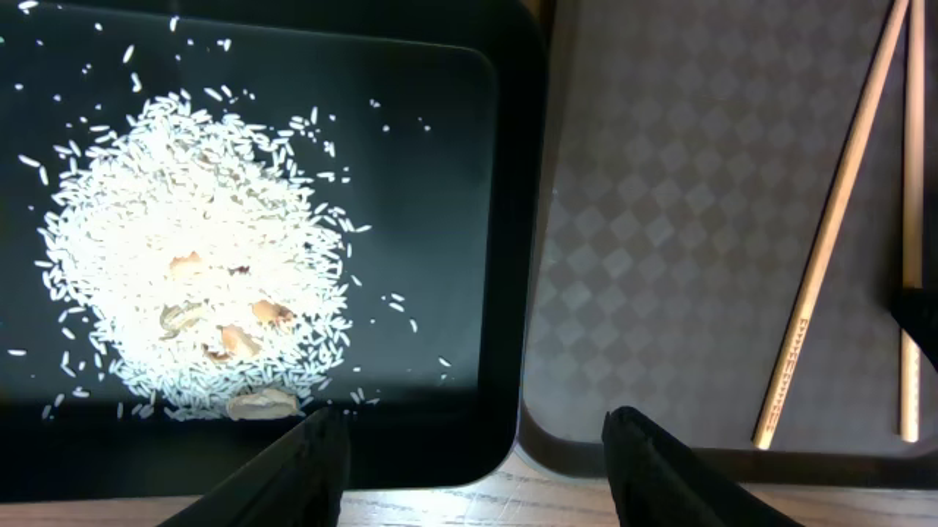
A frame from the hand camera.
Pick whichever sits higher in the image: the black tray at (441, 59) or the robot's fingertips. In the image, the black tray at (441, 59) appears higher than the robot's fingertips.
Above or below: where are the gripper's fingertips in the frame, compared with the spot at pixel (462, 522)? In the frame, the gripper's fingertips are above the spot at pixel (462, 522).
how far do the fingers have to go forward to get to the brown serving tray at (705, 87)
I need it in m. It's 0.159 meters.
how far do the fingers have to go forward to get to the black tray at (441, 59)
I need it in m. It's 0.142 meters.
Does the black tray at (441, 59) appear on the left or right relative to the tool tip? Should be left.
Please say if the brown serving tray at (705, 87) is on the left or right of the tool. right
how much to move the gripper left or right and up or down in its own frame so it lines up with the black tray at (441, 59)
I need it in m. Move the gripper 0.012 meters to the left and 0.062 meters up.
